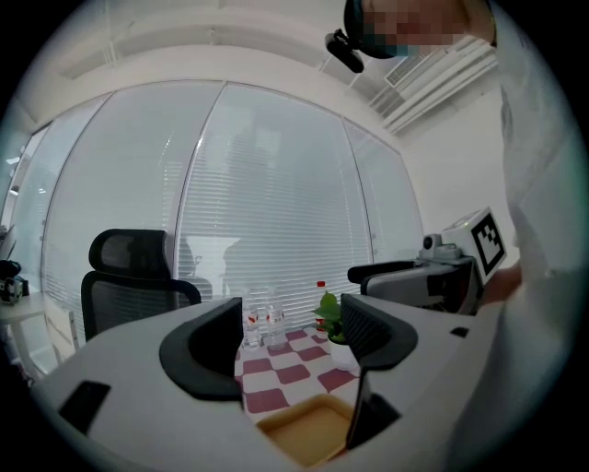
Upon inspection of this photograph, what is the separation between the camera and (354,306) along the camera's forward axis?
70 millimetres

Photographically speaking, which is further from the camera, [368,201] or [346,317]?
[368,201]

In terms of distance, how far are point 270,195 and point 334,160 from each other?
0.559 metres

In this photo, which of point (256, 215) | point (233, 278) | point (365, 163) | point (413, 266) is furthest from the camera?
point (365, 163)

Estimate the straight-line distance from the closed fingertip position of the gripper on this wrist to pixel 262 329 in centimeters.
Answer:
44.1

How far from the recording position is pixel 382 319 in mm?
49

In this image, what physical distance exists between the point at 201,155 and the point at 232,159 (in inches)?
6.26

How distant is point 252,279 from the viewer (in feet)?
1.835

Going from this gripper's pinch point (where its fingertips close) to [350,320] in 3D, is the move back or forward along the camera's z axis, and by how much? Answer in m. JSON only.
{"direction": "back", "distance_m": 0.036}

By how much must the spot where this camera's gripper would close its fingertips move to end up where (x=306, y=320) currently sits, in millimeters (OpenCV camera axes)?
(51, 351, 479)

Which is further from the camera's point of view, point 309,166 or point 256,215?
point 309,166

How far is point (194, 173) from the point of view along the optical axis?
52.8cm

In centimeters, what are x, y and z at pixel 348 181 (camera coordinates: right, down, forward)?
(38.0, -36.8, 88.9)

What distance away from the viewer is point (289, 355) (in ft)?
1.204

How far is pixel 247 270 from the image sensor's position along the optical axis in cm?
55.9

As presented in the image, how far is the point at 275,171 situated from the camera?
0.688m

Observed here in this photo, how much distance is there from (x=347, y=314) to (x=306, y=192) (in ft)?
2.365

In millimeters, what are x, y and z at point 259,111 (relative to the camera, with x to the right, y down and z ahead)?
(-220, -814, 726)

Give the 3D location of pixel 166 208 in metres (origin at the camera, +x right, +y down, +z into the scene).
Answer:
(-0.533, -0.107, 0.457)

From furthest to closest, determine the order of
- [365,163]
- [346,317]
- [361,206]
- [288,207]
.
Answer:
[365,163], [361,206], [288,207], [346,317]

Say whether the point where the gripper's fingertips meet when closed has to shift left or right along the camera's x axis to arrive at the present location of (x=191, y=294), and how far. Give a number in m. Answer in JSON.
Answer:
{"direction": "left", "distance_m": 0.329}

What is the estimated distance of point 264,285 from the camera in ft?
1.878

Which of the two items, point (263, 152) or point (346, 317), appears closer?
point (346, 317)

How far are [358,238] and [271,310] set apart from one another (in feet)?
2.180

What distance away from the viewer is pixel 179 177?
495mm

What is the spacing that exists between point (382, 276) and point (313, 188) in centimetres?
72.9

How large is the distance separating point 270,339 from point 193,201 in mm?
628
